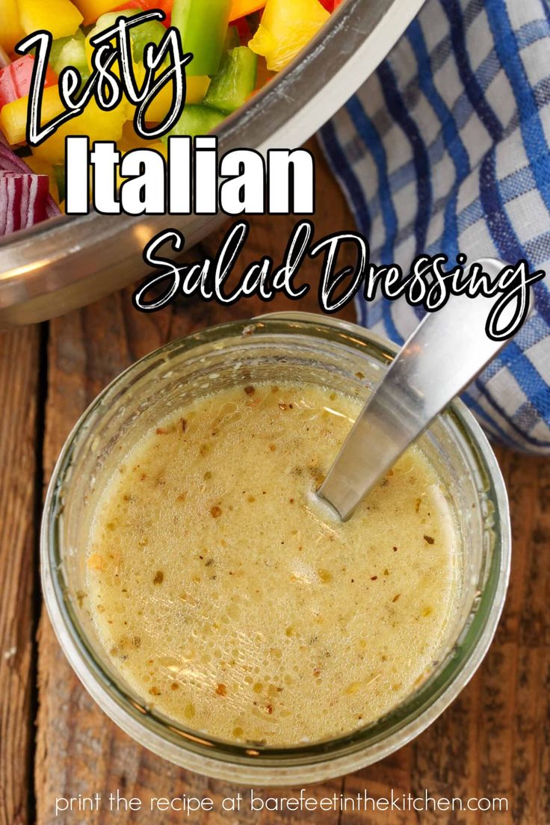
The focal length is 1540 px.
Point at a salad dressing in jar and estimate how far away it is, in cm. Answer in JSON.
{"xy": [267, 572], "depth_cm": 31.9}
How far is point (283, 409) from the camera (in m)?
0.329
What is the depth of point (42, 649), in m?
0.350
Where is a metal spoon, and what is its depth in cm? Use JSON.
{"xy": [414, 394], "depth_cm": 27.7}
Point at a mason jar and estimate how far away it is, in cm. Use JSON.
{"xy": [199, 379], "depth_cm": 33.0}
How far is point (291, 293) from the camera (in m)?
0.349
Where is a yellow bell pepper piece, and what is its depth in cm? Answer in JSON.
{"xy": [85, 127], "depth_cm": 30.8}
